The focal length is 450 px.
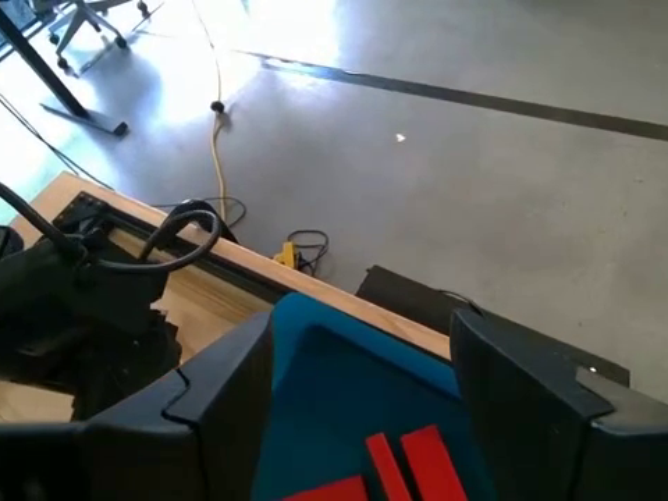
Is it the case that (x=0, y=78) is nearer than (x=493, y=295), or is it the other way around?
(x=493, y=295)

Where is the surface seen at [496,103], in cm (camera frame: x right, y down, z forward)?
(65.0, -58.9, 182.4)

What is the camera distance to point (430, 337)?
0.419m

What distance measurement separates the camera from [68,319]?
271 mm

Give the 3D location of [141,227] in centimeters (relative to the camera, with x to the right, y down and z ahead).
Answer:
(-25.0, -3.0, 57.7)

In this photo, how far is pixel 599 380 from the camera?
2.79 inches

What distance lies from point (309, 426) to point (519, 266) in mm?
1168

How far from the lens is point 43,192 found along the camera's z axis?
0.677m

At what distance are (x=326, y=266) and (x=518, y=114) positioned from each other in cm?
96.6

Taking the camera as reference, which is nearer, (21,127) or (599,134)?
(599,134)

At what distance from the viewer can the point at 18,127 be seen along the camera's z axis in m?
2.566

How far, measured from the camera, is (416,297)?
0.832 meters

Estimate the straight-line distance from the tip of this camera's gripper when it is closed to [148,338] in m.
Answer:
0.264

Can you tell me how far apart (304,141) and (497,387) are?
1.949 m

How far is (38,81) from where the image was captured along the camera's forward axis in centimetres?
281.7

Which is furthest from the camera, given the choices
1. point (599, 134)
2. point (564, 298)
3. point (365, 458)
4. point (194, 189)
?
point (194, 189)

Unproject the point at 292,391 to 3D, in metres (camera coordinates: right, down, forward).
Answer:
(-0.039, 0.133, 0.422)

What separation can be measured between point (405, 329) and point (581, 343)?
3.326 feet

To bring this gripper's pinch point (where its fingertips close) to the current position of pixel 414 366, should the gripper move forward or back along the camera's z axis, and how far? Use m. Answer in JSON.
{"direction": "forward", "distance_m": 0.277}

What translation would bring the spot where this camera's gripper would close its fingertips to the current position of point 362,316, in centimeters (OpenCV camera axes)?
(2.0, 4.7, 34.0)

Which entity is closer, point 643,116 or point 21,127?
point 643,116

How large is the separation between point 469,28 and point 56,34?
8.632 feet

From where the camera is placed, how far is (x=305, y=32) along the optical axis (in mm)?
2453

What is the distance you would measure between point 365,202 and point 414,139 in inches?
14.16

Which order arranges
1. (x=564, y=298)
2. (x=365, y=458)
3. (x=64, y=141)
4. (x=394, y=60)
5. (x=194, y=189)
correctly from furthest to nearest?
(x=64, y=141), (x=394, y=60), (x=194, y=189), (x=564, y=298), (x=365, y=458)

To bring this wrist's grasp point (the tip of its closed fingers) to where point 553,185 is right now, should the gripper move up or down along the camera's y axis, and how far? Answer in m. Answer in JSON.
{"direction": "up", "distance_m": 0.237}

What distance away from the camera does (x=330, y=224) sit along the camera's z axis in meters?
1.667
